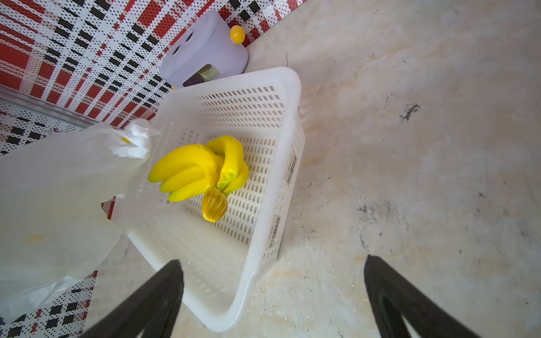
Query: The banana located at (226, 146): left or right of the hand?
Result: Left, that's it.
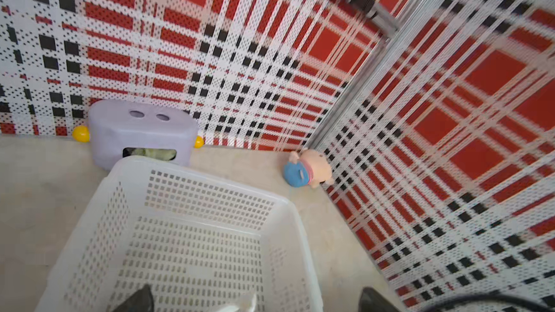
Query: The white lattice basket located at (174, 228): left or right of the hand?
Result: Left, that's it.
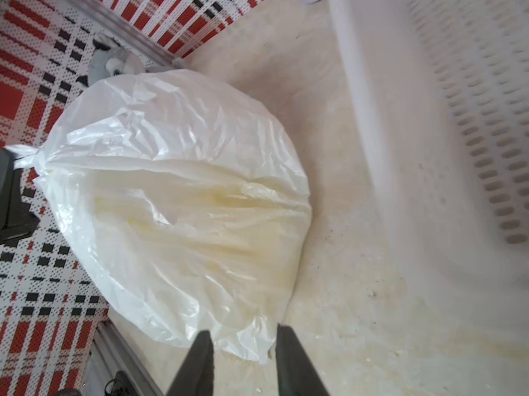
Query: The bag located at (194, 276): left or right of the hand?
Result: Left, that's it.
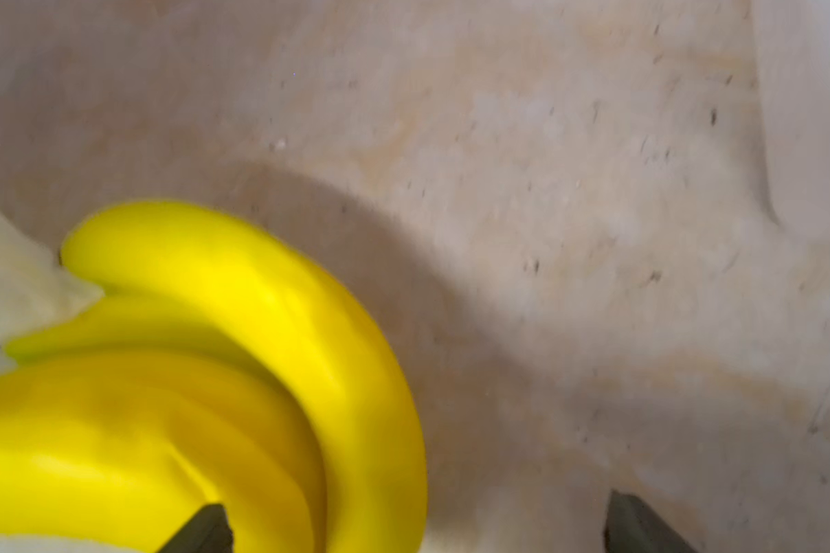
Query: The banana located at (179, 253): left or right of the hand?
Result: Left, that's it.
